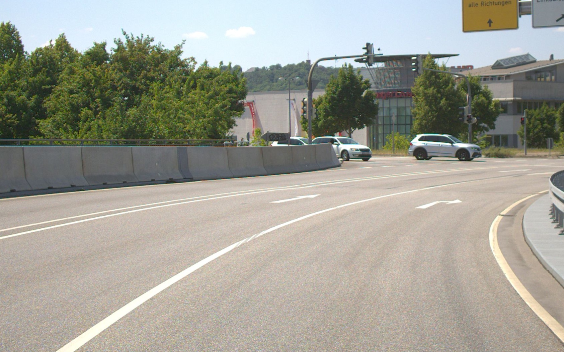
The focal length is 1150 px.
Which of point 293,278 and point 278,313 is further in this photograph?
point 293,278

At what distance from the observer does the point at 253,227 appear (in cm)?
2057

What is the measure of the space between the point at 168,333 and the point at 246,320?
1.04m

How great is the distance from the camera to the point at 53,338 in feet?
29.7

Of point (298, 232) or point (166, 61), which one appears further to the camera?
point (166, 61)

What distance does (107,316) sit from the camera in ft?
33.5

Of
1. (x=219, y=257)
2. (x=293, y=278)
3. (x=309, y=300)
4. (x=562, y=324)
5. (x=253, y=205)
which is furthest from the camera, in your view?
(x=253, y=205)

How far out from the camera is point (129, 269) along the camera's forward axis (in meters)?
13.8

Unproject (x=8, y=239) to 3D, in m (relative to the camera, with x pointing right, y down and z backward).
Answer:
(-4.05, 0.93, -16.98)

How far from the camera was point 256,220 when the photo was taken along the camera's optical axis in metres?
22.4

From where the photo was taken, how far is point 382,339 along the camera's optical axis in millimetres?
9268

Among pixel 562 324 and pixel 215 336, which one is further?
pixel 562 324

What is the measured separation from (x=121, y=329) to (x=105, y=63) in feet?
167

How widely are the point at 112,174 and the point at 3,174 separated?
250 inches

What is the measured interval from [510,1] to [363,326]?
44243 millimetres

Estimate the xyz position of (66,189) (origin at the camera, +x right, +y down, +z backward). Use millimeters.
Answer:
(-5706, 360, -30421)

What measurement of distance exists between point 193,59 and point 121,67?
12.5ft

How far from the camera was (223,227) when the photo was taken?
20.5m

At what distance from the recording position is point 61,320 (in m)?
9.88

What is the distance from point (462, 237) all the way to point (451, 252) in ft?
8.92

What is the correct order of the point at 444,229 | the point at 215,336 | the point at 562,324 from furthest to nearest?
1. the point at 444,229
2. the point at 562,324
3. the point at 215,336

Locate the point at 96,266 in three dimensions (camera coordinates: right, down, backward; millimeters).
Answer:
(-2275, 1102, -14082)

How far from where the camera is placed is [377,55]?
221ft
